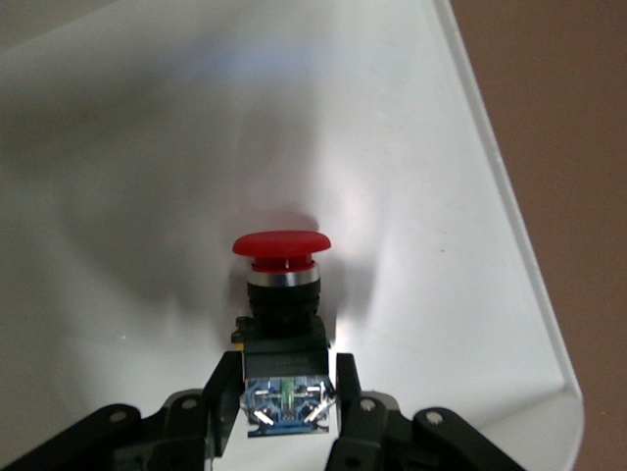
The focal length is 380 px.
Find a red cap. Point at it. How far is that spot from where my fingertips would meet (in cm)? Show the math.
Where the fingertips would meet: at (290, 375), depth: about 16.4 cm
Red cap: at (277, 250), depth: about 14.5 cm
Ahead = object depth - fingertip depth = 14.5 - 16.4 = -1.9 cm
Right of the fingertips: about -0.4 cm
Down from the fingertips: about -5.5 cm
Total distance = sqrt(ahead^2 + right^2 + down^2) = sqrt((-1.9)^2 + (-0.4)^2 + (-5.5)^2) = 5.8 cm
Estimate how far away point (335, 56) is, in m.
0.160
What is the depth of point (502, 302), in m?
0.189
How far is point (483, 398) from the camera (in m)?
0.197
